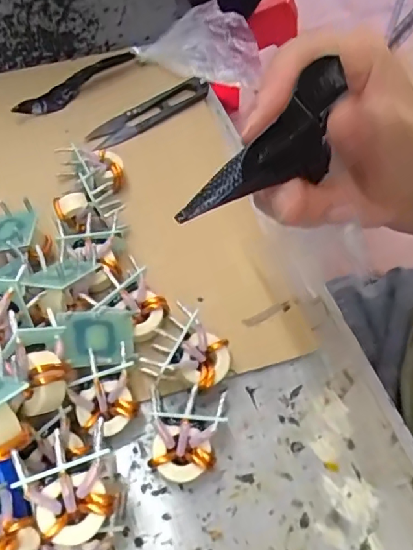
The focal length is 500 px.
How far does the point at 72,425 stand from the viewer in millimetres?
245

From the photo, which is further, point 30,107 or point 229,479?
point 30,107

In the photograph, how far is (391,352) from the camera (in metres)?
0.400

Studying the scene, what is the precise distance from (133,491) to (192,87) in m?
0.290

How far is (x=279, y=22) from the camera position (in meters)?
0.922

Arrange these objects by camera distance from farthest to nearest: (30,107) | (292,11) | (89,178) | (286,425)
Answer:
(292,11), (30,107), (89,178), (286,425)

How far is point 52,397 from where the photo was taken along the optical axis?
226mm

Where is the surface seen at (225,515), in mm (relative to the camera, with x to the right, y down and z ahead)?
(9, 111, 239)

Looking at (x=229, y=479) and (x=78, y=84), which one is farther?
(x=78, y=84)

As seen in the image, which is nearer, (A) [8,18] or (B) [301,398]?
(B) [301,398]

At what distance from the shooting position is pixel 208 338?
26.5 cm

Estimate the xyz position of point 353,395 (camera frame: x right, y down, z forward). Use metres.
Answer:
(0.077, 0.063, 0.268)

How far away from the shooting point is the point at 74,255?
0.290 metres

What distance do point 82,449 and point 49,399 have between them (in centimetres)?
3.2

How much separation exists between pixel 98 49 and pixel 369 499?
0.388 m

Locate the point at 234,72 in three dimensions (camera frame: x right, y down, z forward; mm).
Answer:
(21, -156, 380)

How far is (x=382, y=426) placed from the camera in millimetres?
260

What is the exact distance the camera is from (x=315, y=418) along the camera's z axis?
0.262m

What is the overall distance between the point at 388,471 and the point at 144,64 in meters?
0.340

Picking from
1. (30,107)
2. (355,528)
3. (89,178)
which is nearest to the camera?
(355,528)

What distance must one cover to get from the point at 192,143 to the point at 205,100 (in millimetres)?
35

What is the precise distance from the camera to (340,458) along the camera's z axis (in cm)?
25.2

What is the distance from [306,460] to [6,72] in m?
0.371
